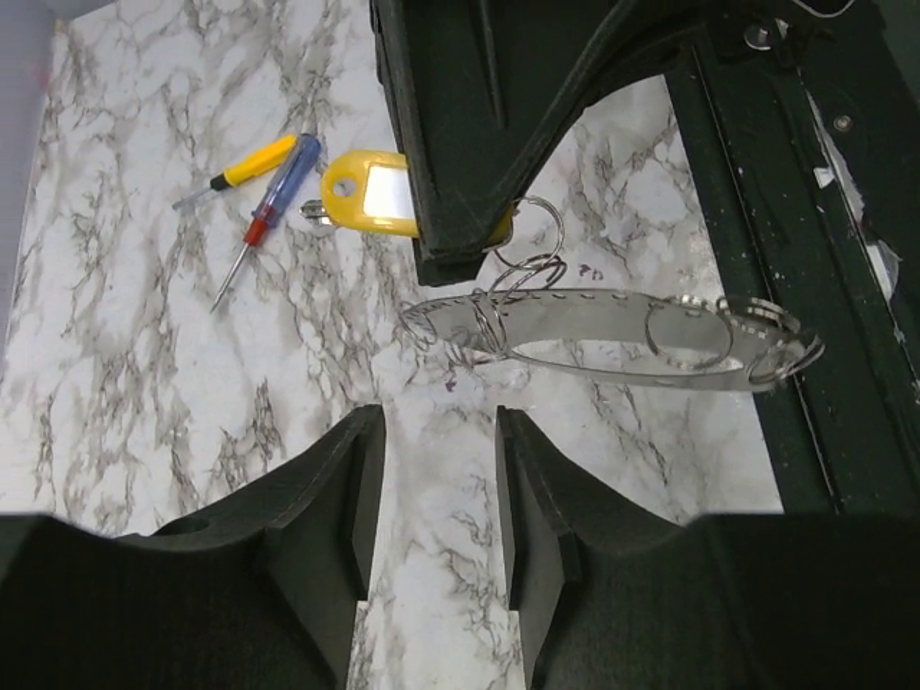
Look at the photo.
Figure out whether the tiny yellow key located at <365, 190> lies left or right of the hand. left
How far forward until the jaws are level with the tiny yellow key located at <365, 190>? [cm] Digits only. 3.8
